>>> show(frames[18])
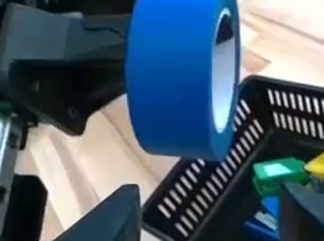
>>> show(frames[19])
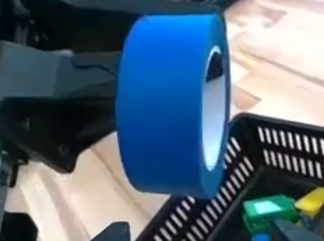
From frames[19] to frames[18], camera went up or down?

down

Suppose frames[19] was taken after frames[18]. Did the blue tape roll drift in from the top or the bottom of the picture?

the top

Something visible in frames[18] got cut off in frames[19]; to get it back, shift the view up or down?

down

